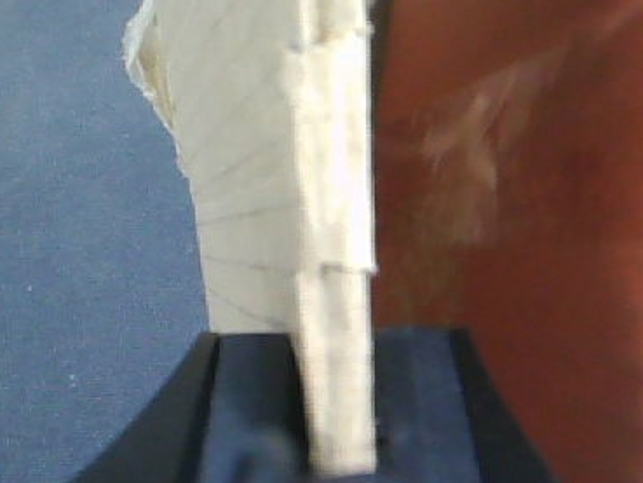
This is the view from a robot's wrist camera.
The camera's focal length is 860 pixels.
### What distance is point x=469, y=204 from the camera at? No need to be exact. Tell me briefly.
Looks like 16 cm.

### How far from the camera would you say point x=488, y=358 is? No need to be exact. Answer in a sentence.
I'd say 14 cm.

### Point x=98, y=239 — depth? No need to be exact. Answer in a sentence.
It's 58 cm away.

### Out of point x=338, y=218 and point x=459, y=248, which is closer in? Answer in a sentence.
The nearer one is point x=338, y=218.

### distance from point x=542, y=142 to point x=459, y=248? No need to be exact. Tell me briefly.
Looks like 4 cm.

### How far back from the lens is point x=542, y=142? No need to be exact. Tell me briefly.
About 13 cm from the camera.

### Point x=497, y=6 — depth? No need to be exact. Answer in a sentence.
It's about 15 cm away.

